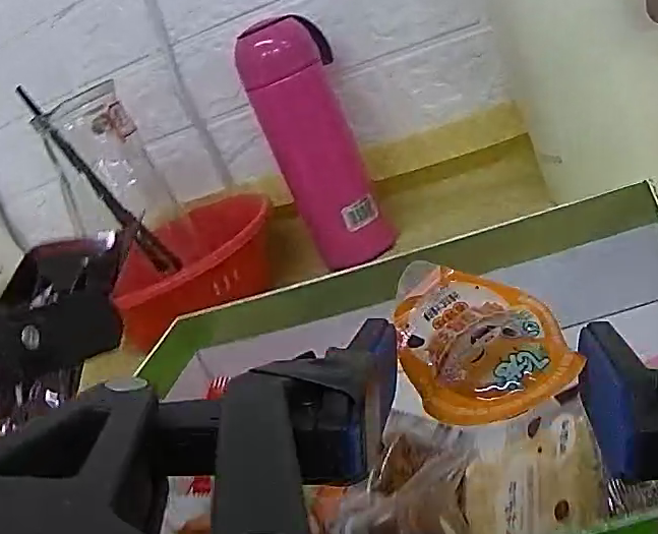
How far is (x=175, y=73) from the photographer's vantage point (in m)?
0.659

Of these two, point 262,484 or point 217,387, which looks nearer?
point 262,484

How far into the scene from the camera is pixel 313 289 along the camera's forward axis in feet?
1.317

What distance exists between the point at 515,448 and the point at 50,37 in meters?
0.615

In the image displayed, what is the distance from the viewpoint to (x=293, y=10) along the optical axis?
1.973ft

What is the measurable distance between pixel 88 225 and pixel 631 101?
42.0 cm

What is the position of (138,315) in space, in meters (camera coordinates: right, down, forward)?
(-0.143, 0.039, 0.556)

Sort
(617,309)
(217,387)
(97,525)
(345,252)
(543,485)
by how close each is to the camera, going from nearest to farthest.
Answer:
(97,525) < (543,485) < (617,309) < (217,387) < (345,252)

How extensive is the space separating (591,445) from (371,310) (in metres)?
0.186

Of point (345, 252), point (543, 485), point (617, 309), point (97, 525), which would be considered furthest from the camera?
point (345, 252)

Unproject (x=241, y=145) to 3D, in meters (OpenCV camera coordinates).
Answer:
(-0.080, -0.106, 0.675)

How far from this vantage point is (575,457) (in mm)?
224

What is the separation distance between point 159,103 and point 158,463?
0.627 metres

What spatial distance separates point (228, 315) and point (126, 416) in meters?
0.339

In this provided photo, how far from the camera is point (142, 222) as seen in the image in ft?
1.957

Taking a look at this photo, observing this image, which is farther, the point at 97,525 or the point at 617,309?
the point at 617,309

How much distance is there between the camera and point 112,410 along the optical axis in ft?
0.291

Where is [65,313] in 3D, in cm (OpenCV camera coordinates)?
(-7.2, 1.4, 19.7)

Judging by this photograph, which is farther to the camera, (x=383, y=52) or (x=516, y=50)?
(x=383, y=52)

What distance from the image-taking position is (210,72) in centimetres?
65.0

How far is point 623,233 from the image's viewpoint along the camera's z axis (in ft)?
1.127

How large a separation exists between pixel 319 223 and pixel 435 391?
453mm

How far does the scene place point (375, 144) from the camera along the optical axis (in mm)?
635
